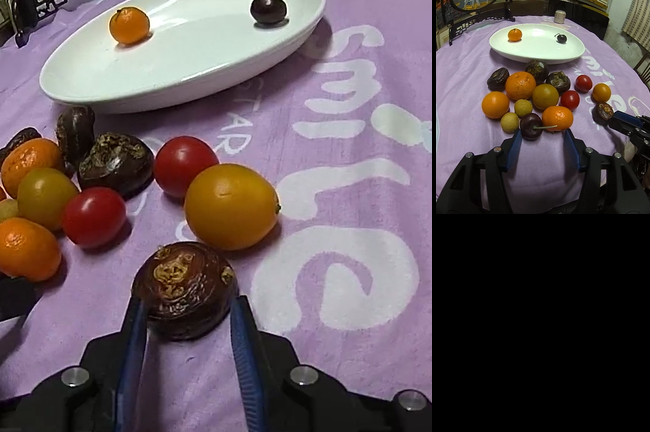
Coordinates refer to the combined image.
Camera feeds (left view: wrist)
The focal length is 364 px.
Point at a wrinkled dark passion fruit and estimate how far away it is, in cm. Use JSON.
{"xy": [186, 289], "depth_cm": 12.4}
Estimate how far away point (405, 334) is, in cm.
10.6
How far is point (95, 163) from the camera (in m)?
0.194
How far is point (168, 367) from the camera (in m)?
0.126
